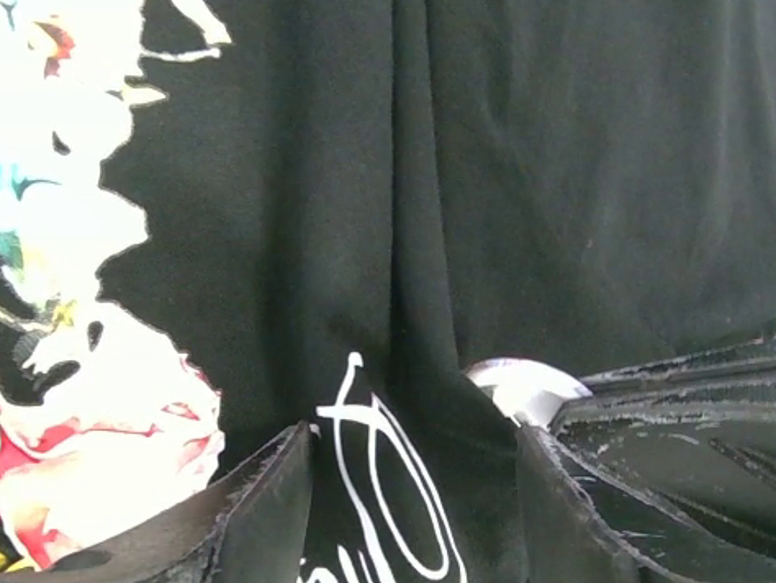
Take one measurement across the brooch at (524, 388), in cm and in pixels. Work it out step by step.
True span ≈ 1.5 cm
Edge pixels: (501, 411), (548, 365)
Span in pixels = √((548 − 501)² + (411 − 365)²) = 66 px
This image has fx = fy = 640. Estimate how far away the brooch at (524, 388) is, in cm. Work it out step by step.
Distance = focal length × true span ÷ span in pixels = 640 × 1.5 ÷ 66 = 14.5 cm
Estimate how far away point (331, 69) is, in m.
0.136
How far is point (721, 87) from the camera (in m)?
0.226
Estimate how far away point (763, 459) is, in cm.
13.1
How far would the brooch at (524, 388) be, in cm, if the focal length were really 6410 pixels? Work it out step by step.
Distance = focal length × true span ÷ span in pixels = 6410 × 1.5 ÷ 66 = 145.7 cm
